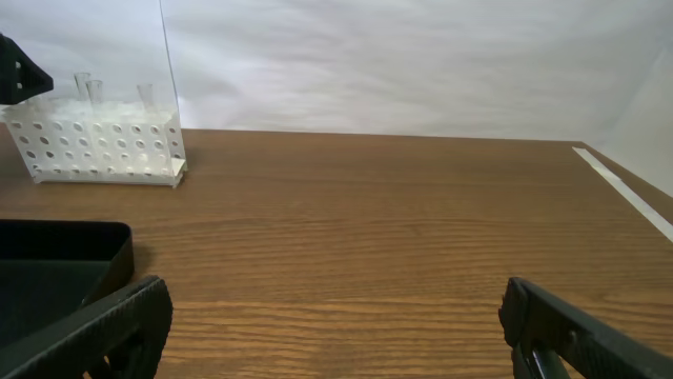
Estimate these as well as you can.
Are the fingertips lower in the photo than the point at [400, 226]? Yes
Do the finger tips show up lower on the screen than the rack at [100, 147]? Yes
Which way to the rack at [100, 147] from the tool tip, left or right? Left
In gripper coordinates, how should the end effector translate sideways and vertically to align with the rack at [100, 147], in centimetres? 29.8 centimeters to the left, 7.9 centimeters down
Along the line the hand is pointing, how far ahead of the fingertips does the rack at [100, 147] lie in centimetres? 32.3 centimeters
